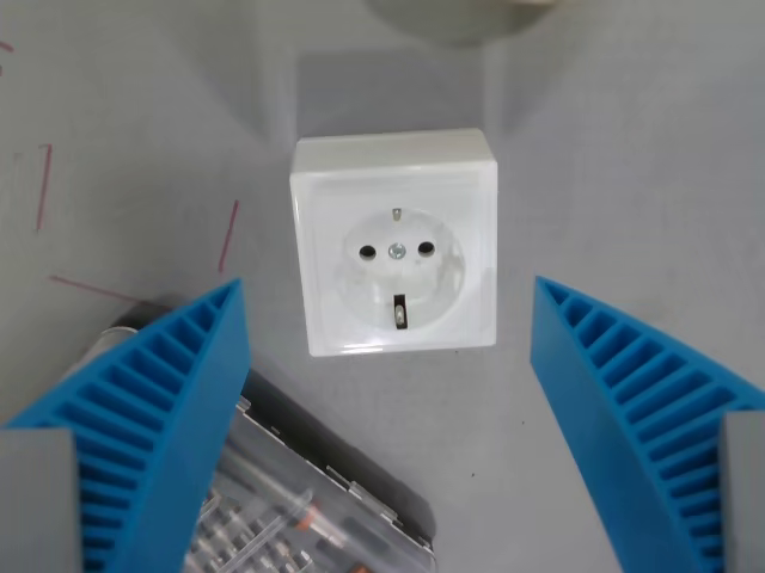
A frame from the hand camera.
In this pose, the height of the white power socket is 4.9 centimeters.
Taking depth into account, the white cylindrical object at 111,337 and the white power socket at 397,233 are 11.7 centimeters apart.
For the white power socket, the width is 6.0 centimeters.
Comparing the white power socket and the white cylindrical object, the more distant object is the white cylindrical object.
